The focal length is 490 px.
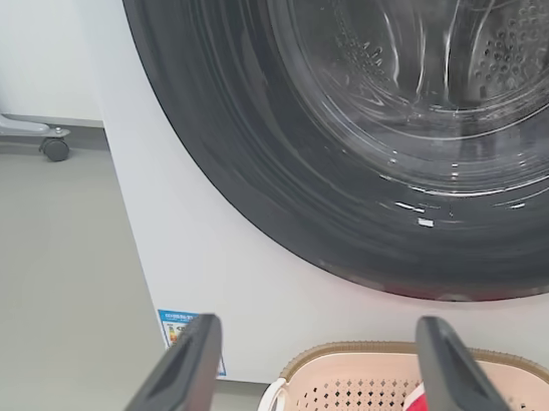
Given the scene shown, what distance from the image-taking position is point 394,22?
379 mm

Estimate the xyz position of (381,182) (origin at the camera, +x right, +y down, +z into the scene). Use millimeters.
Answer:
(88, -17, 402)

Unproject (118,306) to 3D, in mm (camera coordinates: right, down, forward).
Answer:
(-237, 158, 767)

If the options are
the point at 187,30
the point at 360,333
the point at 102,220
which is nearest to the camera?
the point at 187,30

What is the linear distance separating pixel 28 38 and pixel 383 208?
103.4 centimetres

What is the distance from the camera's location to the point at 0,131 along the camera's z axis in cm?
125.8

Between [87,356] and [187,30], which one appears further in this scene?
[87,356]

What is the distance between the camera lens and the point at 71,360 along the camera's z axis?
67.2 cm

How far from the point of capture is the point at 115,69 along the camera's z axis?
41.4cm

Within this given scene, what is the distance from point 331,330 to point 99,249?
1.776 ft

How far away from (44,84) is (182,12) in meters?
0.968

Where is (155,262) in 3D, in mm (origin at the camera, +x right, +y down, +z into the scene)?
(-120, 60, 511)

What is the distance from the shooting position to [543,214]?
36.9cm

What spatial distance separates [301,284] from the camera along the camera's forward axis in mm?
488

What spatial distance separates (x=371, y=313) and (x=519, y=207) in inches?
7.25

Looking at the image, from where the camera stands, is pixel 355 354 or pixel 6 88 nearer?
pixel 355 354

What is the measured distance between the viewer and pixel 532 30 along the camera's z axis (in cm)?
35.9

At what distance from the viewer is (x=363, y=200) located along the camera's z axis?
39.8 cm

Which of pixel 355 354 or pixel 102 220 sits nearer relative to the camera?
pixel 355 354

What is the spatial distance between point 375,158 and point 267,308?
7.88 inches

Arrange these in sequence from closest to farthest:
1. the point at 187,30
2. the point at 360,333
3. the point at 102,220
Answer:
the point at 187,30 → the point at 360,333 → the point at 102,220

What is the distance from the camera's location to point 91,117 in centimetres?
122.0

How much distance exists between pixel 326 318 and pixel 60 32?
933mm
